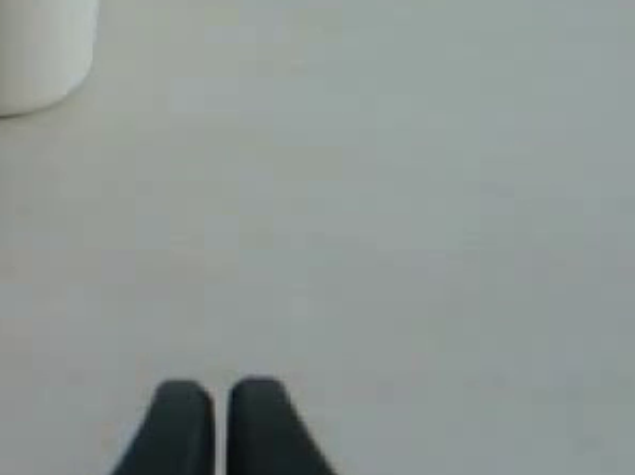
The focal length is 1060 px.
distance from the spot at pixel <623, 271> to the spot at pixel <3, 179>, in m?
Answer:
Roughly 0.255 m.
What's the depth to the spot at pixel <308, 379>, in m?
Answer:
It's 0.370 m away.
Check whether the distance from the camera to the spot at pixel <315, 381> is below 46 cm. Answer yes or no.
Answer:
Yes.
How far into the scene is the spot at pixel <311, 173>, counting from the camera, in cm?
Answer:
Roughly 46.4 cm.
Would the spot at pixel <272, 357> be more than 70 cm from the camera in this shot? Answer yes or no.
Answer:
No.
